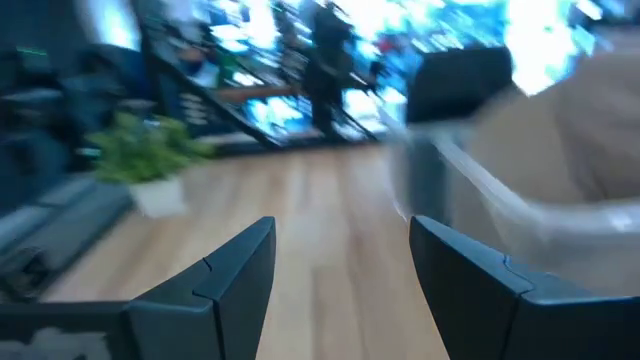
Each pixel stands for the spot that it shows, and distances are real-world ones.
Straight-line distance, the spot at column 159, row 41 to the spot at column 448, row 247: 29.9 inches.
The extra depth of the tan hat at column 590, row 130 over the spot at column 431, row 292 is 6.4 inches.
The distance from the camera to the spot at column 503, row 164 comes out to 10.8 inches.
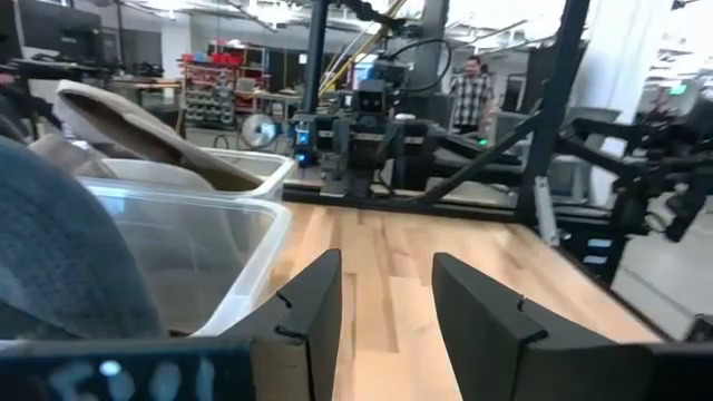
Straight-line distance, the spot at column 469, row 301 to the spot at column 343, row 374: 10.4 inches.
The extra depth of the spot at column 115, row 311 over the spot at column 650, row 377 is 4.2 inches.
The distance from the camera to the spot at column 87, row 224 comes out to 5.3 inches.
